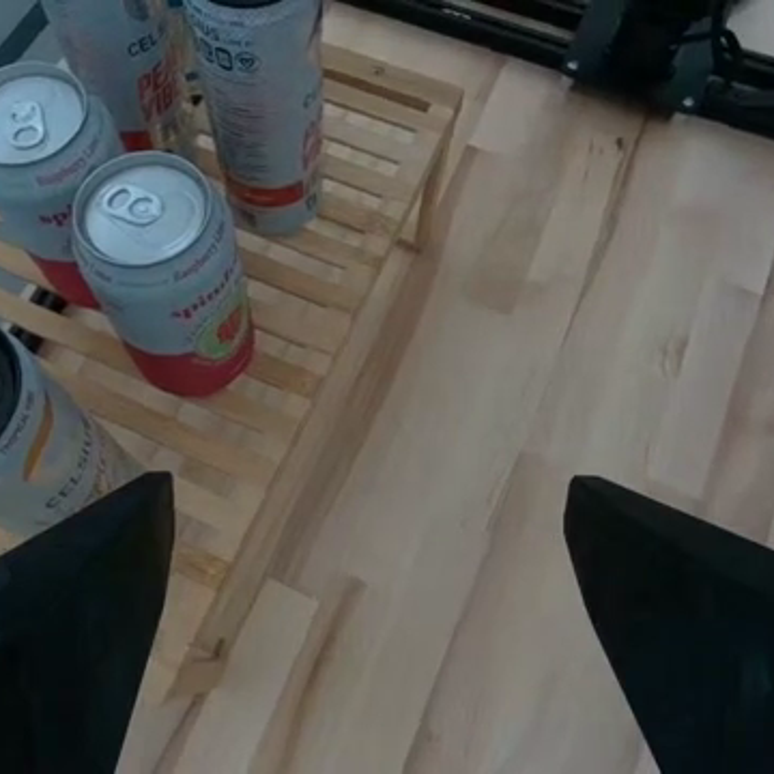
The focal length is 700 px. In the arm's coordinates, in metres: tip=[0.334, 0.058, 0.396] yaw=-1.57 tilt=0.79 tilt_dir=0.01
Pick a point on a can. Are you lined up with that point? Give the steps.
Can: pixel (151, 226)
Spot straight below the gripper: (344, 671)
Error right in the picture: about -0.077 m
Error up in the picture: about 0.141 m
Picture right, in the arm's axes = (cos(yaw), sin(yaw)) = (cos(-1.57), sin(-1.57)) = (0.001, -1.000)
Picture up, in the arm's axes = (-sin(yaw), cos(yaw)) = (1.000, 0.001)
Move = error right * picture right + error up * picture up = -0.077 * (0.001, -1.000) + 0.141 * (1.000, 0.001) = (0.141, 0.077) m
Goal = tip + move = (0.334, 0.058) + (0.141, 0.077) = (0.475, 0.135) m
Length of the move = sqrt(0.141^2 + 0.077^2) = 0.161 m
Lined up (within 0.02 m)? 0.161 >= 0.02, so no
